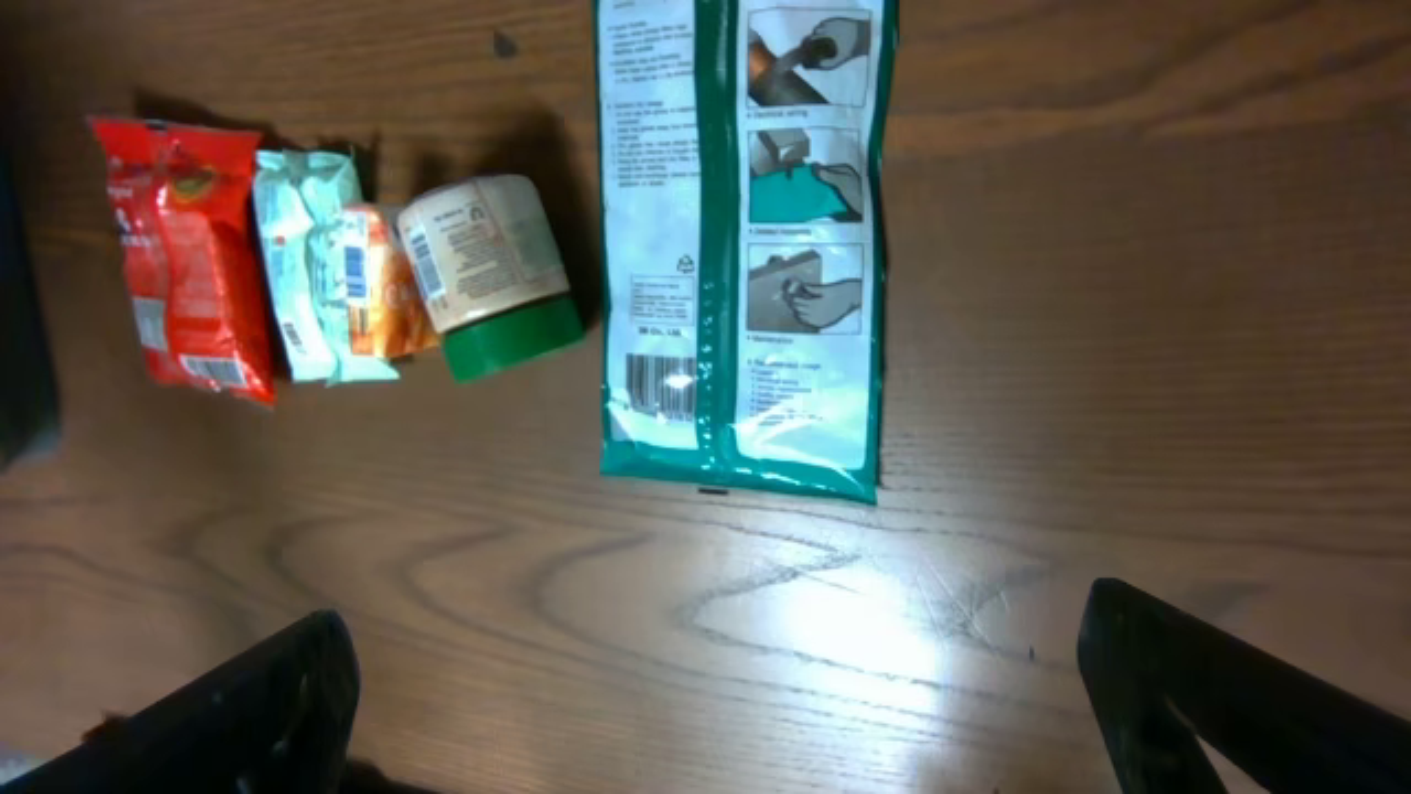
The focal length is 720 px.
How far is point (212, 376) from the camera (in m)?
0.432
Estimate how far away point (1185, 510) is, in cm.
29.5
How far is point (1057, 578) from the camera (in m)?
0.318
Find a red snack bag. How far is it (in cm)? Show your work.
Position in the image: (179, 166)
Opposite edges: (175, 126), (190, 383)
Apparent size = √((190 - 175)² + (383 - 126)²) = 257 px
Actual size ≈ 15.2 cm
Distance from the camera = focal length × actual size / apparent size = 720 × 15.2 / 257 = 42.6 cm
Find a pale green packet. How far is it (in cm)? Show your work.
Position in the image: (305, 179)
Opposite edges: (297, 153), (343, 380)
Apparent size = √((343 - 297)² + (380 - 153)²) = 232 px
Actual size ≈ 12.6 cm
Distance from the camera = focal length × actual size / apparent size = 720 × 12.6 / 232 = 39.1 cm
